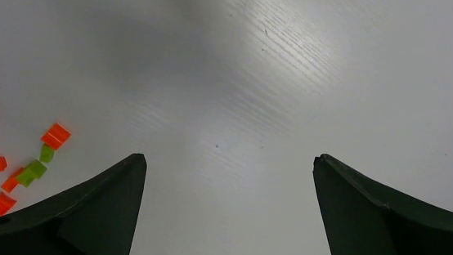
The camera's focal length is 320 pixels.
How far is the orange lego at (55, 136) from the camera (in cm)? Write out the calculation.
Real size ≈ 2.0 cm
Opposite edges: (47, 145), (63, 128)
Size in the image = √((63 - 47)² + (145 - 128)²) = 23 px
Distance from the camera = focal length · real size / size in the image = 320 · 2.0 / 23 = 27.8 cm
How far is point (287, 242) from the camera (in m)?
0.341
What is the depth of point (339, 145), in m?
0.300
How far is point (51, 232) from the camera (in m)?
0.072
